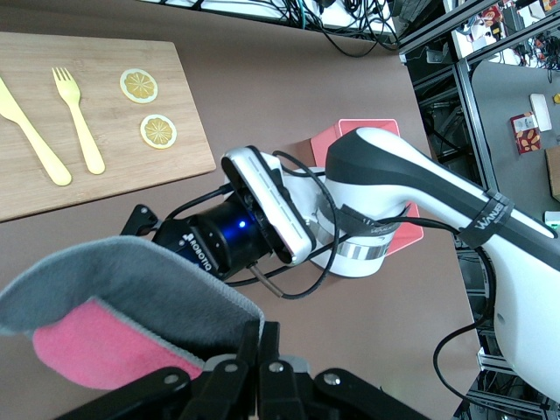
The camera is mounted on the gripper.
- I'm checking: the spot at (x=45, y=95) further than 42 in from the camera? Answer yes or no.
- no
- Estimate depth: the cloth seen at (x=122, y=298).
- Looks like 179 mm.
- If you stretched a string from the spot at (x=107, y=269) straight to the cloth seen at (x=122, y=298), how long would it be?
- Approximately 19 mm.
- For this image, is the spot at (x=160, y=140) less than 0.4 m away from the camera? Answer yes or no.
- no
